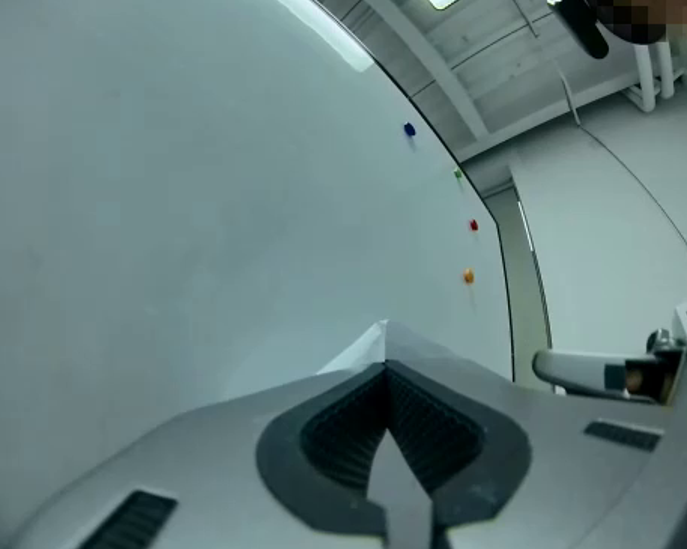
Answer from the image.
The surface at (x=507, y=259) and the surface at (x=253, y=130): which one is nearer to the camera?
surface at (x=253, y=130)
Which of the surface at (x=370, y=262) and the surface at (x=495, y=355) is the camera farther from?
surface at (x=495, y=355)
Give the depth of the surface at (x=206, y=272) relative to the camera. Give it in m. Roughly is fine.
0.13
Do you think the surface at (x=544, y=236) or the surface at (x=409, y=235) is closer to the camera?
surface at (x=409, y=235)
